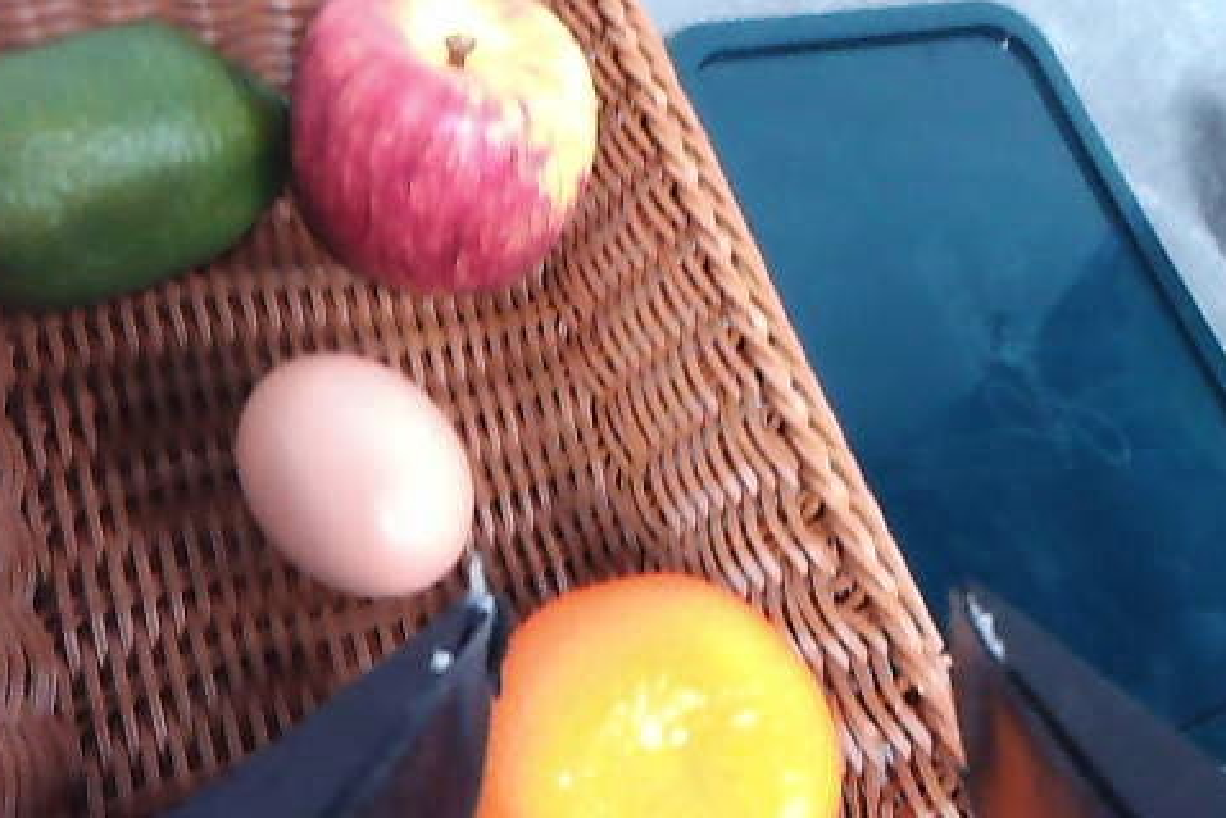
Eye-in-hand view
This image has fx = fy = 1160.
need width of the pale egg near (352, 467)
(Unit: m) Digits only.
0.058

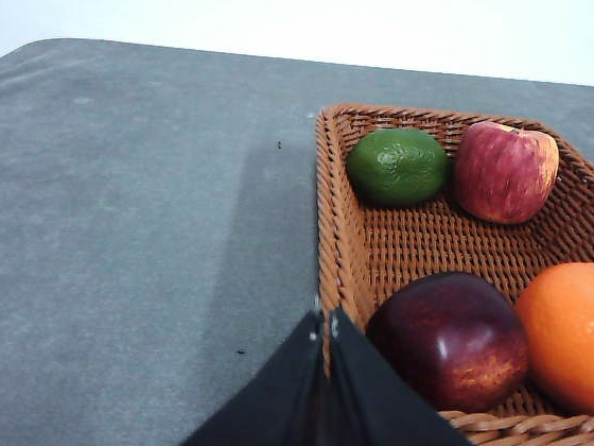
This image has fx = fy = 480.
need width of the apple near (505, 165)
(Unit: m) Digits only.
0.068

